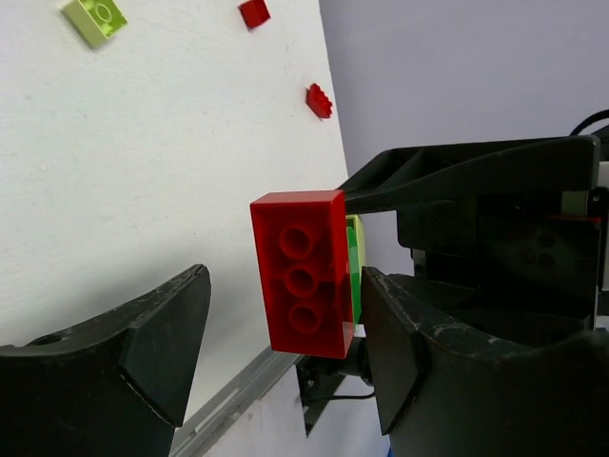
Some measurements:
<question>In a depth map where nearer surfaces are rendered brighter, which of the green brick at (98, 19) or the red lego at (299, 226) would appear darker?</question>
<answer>The green brick</answer>
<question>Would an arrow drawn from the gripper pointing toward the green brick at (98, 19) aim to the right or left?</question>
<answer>Left</answer>
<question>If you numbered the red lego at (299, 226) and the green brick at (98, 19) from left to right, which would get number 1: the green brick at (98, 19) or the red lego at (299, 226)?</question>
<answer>The green brick</answer>
